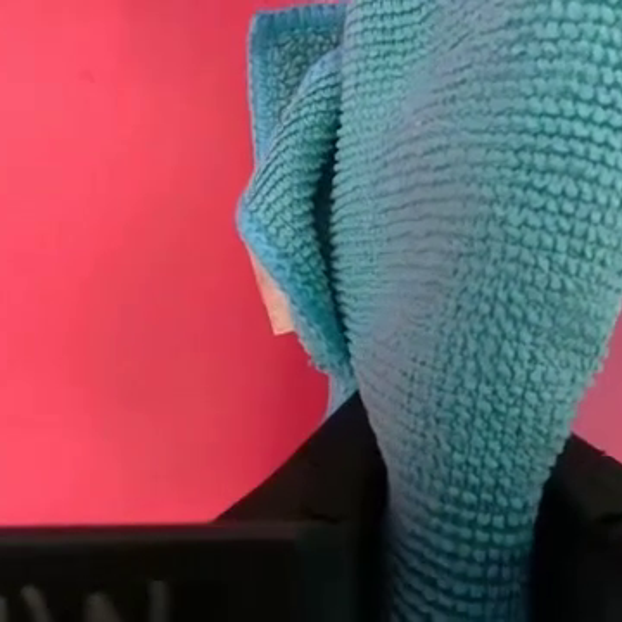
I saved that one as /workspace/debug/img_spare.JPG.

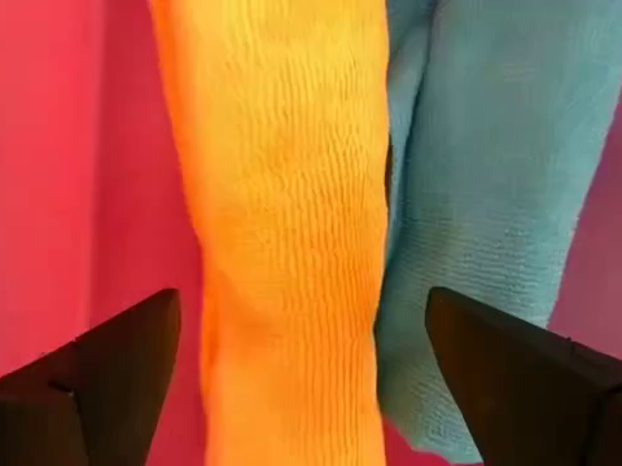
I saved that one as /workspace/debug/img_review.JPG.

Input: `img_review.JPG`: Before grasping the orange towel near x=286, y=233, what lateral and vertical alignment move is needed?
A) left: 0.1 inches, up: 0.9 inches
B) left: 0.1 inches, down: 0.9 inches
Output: A
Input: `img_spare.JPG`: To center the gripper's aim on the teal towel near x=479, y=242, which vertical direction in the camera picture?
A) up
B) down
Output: A
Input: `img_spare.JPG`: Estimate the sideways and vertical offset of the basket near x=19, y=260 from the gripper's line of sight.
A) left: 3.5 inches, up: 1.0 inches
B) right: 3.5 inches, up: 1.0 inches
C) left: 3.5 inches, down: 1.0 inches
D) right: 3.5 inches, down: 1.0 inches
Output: A
